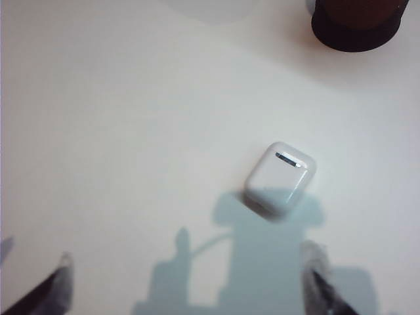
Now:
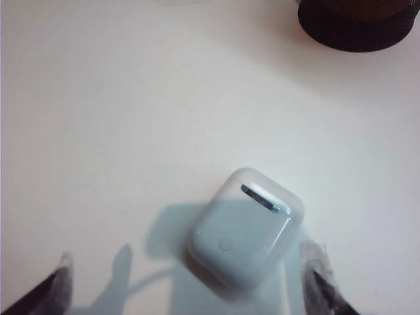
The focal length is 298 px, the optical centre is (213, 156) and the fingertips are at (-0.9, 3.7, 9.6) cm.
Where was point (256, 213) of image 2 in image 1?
[285, 169]
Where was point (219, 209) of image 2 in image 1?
[262, 168]
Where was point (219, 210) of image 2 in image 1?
[263, 168]
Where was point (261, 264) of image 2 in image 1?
[290, 197]
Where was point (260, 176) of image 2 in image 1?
[288, 147]
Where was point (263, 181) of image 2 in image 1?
[289, 149]
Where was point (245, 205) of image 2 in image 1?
[279, 165]
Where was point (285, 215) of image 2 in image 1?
[303, 169]
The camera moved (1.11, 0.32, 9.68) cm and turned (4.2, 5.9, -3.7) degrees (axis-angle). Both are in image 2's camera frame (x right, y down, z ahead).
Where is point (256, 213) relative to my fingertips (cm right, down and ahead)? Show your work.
In image 1: (285, 169)
Lens distortion: small
With the camera's turn undone = (285, 169) rotated by (-4.2, -5.9, 3.7) degrees = (252, 194)
Shift in y = 194 − 213 = -19 px
Pixels from centre = 194 − 156 = 38 px
Depth = (focal length × move down − pixels from centre × move ahead) / shift = (298 × 0.32 − 38 × 9.68) / (-19) = (95.36 − 367.84) / (-19) = -272.48 / (-19) = 14.3 cm
Right of the camera = (x − centre x) × depth / focal length = (256 − 213) × 14.3 / 298 = 2.1 cm
Down from the camera = (y − centre y) × depth / focal length = (213 − 156) × 14.3 / 298 = 2.7 cm
From the fingertips = (right, down, depth) − fingertips = (2.1, 2.7, 14.3) − (-0.9, 3.7, 9.6) = (3.0, -1.0, 4.7) cm
Between the fingers? no
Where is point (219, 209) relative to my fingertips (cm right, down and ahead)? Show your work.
In image 1: (262, 168)
Lens distortion: small
With the camera's turn undone = (262, 168) rotated by (-4.2, -5.9, 3.7) degrees = (230, 192)
Shift in y = 192 − 209 = -17 px
Pixels from centre = 192 − 156 = 36 px
Depth = (focal length × move down − pixels from centre × move ahead) / shift = (298 × 0.32 − 36 × 9.68) / (-17) = (95.36 − 348.48) / (-17) = -253.12 / (-17) = 14.9 cm
Right of the camera = (x − centre x) × depth / focal length = (219 − 213) × 14.9 / 298 = 0.3 cm
Down from the camera = (y − centre y) × depth / focal length = (209 − 156) × 14.9 / 298 = 2.7 cm
From the fingertips = (right, down, depth) − fingertips = (0.3, 2.7, 14.9) − (-0.9, 3.7, 9.6) = (1.2, -1.0, 5.3) cm
Between the fingers? no
